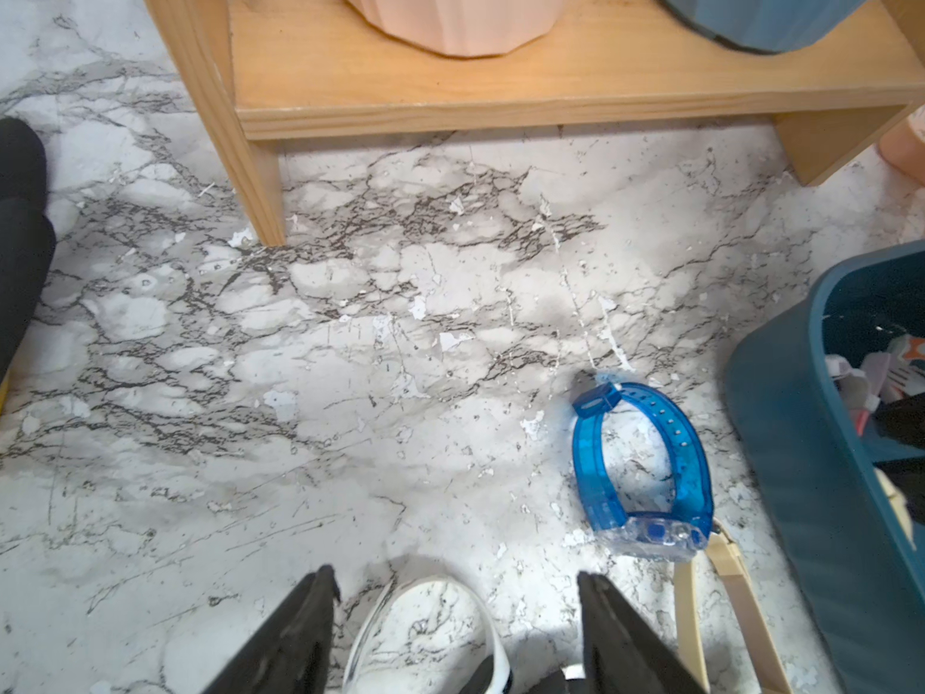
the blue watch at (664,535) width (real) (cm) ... 6.5
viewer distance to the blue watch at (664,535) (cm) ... 16.3
